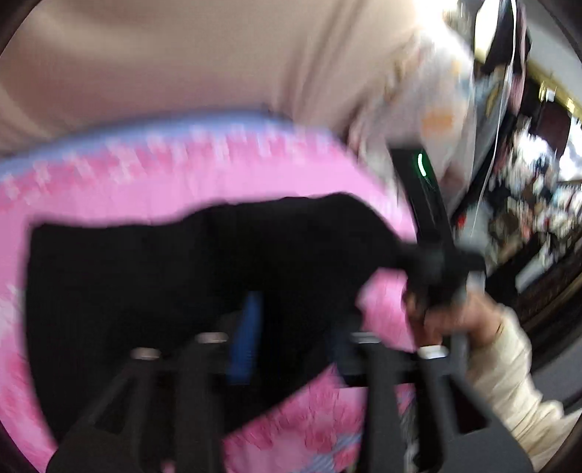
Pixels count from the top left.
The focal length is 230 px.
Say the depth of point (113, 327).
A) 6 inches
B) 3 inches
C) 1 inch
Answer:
A
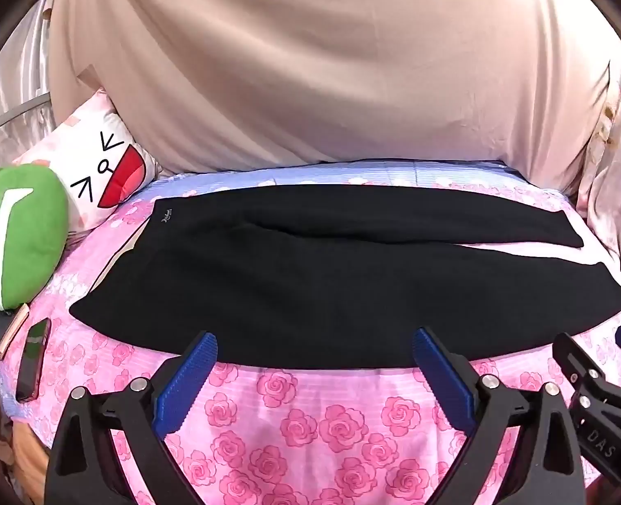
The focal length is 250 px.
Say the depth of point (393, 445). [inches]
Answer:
5 inches
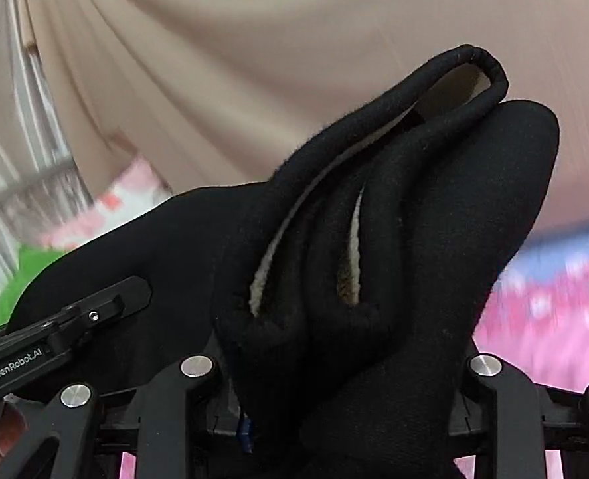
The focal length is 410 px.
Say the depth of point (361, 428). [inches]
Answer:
3 inches
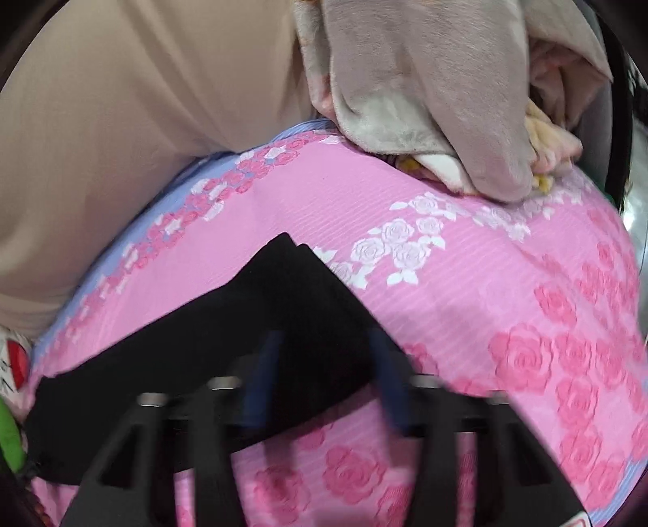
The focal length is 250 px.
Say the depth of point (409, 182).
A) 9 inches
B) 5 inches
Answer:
A
